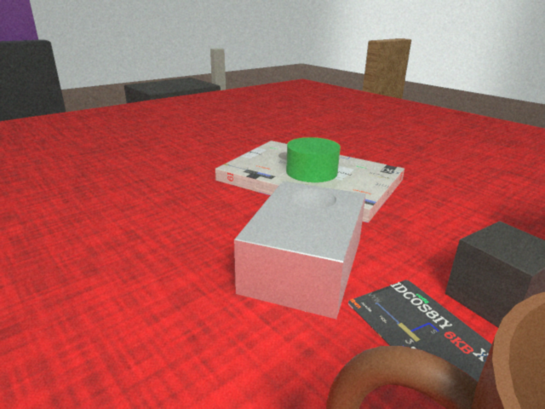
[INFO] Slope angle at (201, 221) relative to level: 0 deg
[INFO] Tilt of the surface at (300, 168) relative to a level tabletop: 90 deg
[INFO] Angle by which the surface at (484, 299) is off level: 90 deg
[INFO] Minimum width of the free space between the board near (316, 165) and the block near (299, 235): 3.4 cm
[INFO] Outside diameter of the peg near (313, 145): 5.5 cm
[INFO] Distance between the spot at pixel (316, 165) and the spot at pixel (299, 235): 15.3 cm
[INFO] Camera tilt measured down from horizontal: 27 deg
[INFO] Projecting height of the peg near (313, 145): 3.0 cm
